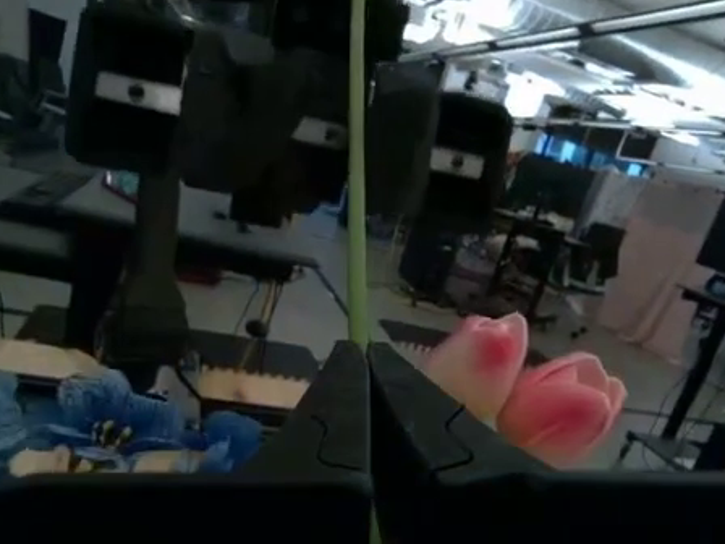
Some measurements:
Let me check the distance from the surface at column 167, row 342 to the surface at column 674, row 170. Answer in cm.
541 cm
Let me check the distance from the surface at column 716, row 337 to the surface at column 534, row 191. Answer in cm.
202 cm
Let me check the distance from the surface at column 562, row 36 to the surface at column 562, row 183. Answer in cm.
121 cm
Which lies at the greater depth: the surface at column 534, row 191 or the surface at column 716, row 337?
the surface at column 534, row 191
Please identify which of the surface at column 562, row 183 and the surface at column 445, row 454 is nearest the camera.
the surface at column 445, row 454
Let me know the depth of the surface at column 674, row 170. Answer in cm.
495 cm
